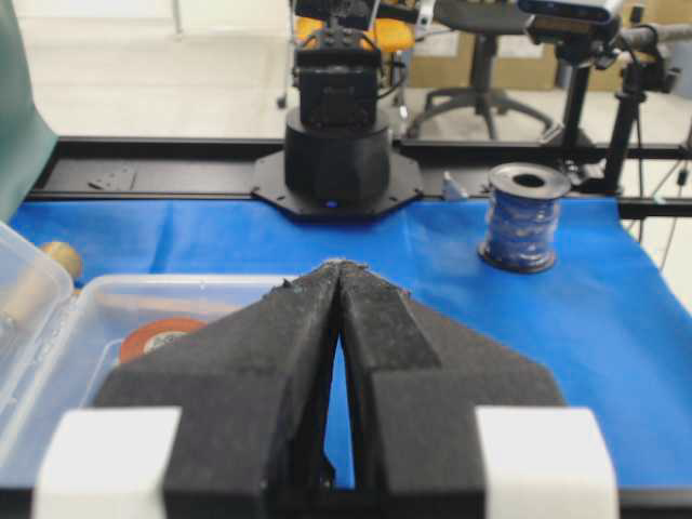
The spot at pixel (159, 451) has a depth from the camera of 3.1 inches.
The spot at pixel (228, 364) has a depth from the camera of 3.8 inches.
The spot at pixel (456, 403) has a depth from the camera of 3.5 inches.
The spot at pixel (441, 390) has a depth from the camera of 3.5 inches.
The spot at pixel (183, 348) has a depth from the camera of 4.1 inches.
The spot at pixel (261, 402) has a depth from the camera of 3.5 inches.
